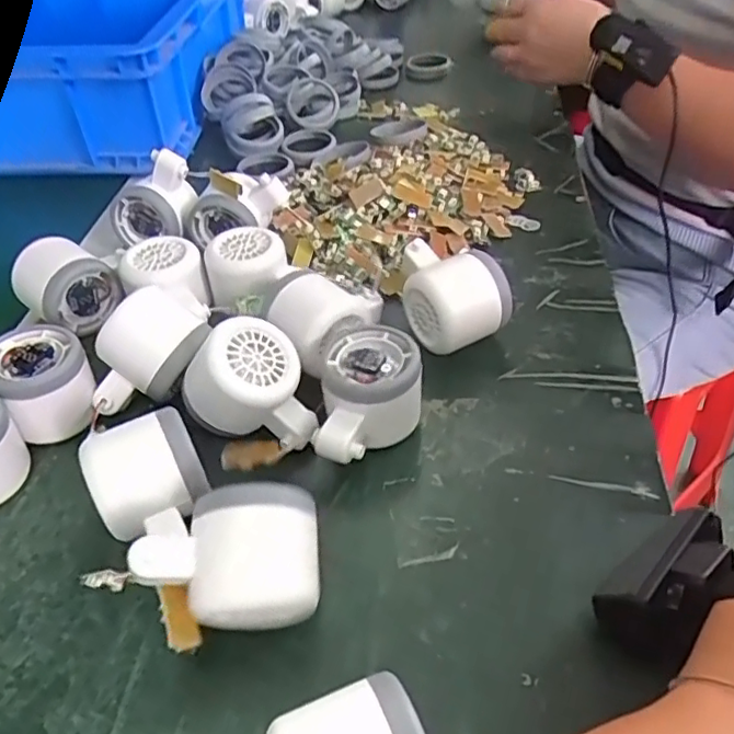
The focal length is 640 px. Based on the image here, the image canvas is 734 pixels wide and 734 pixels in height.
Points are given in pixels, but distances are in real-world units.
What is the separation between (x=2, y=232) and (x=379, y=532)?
649mm

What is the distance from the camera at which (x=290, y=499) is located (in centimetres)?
29.4

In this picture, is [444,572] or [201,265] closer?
[444,572]

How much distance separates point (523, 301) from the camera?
0.487 metres

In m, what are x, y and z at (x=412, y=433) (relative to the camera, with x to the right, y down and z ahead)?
(0.028, 0.041, 0.391)

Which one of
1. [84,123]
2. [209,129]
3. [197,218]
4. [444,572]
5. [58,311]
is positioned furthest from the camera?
[209,129]

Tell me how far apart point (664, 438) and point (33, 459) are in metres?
1.043

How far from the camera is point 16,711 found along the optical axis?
0.925 ft

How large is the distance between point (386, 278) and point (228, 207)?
136mm

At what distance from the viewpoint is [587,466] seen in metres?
0.370

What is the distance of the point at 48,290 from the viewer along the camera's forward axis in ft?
1.457

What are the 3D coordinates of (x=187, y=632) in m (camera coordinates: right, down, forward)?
(-0.080, 0.119, 0.278)

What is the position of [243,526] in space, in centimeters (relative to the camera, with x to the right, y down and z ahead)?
(-5.5, 7.2, 28.2)

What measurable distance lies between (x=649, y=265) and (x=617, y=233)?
0.053 meters

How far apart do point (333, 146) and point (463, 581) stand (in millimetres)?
495

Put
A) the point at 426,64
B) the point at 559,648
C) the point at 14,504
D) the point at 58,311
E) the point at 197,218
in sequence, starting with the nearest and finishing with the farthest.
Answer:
the point at 559,648 → the point at 14,504 → the point at 58,311 → the point at 197,218 → the point at 426,64

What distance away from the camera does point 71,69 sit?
0.570 metres

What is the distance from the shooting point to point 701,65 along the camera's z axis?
1.906 feet

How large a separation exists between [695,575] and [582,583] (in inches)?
2.23

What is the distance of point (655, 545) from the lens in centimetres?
30.2

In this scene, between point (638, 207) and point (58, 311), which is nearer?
point (58, 311)

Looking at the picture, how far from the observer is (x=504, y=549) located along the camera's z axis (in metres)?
0.332
